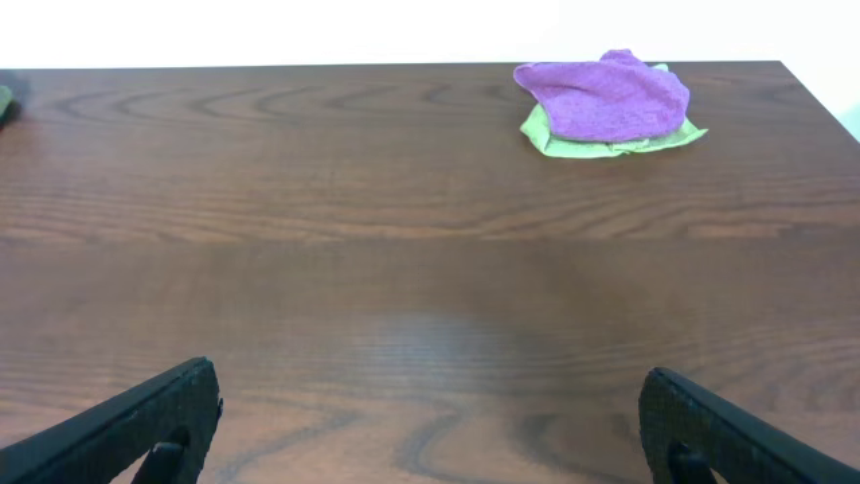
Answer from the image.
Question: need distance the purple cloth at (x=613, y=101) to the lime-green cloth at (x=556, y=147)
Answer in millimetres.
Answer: 92 mm

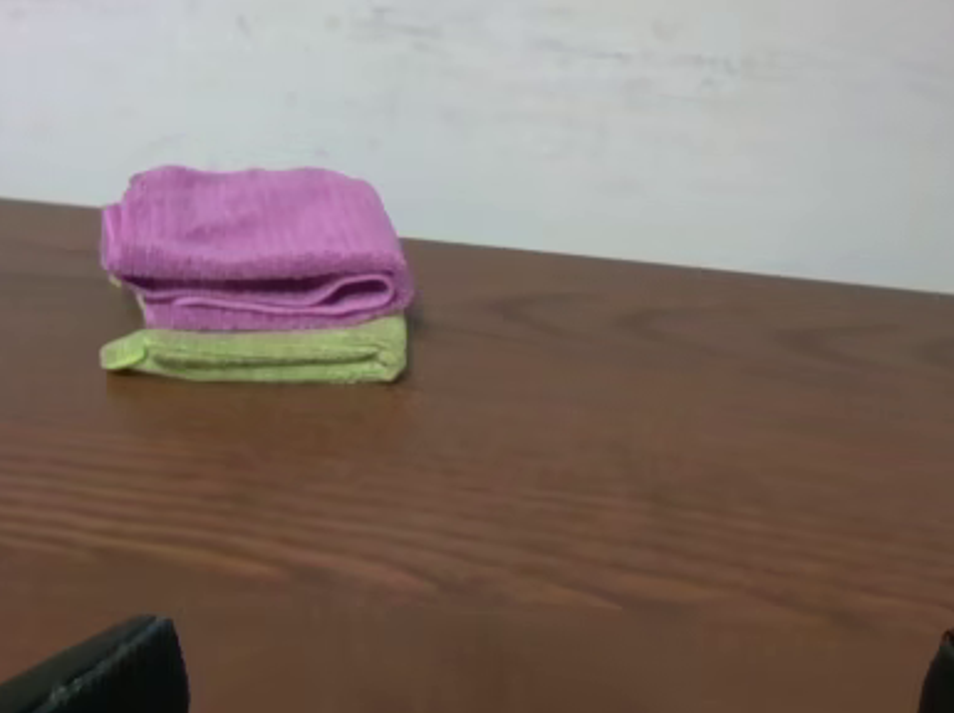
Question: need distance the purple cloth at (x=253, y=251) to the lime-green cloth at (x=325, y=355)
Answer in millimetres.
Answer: 67 mm

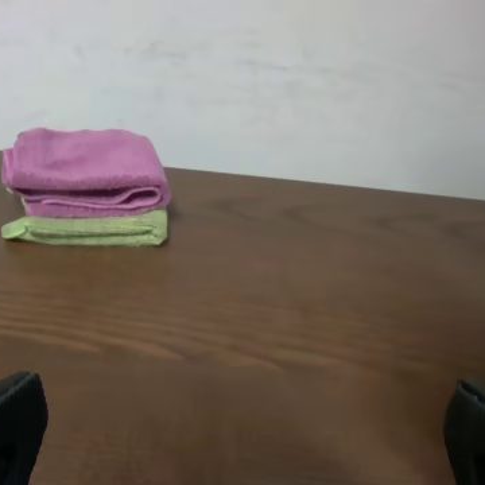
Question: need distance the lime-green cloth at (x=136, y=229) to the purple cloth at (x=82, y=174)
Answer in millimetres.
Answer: 75 mm

